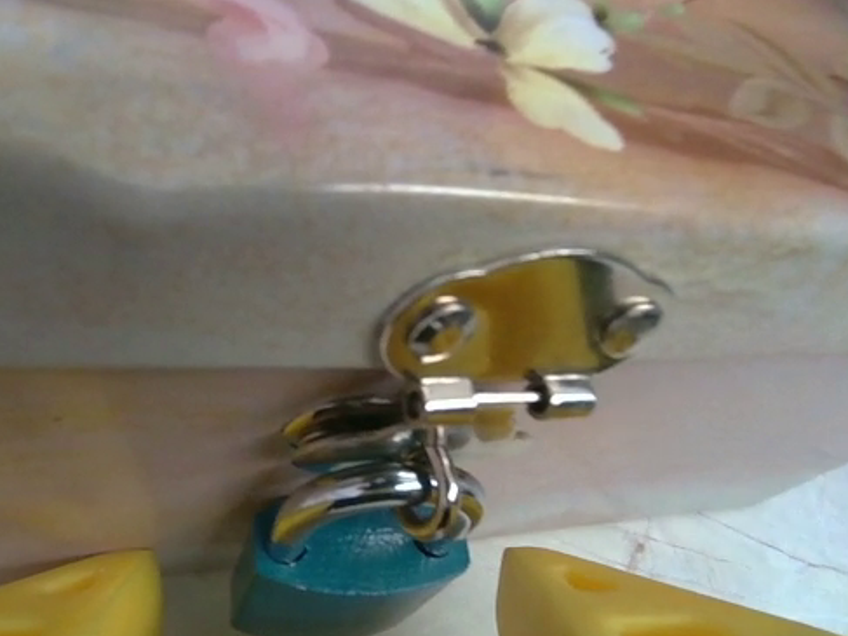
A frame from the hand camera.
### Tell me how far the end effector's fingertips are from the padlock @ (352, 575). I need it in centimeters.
About 1.1 cm.

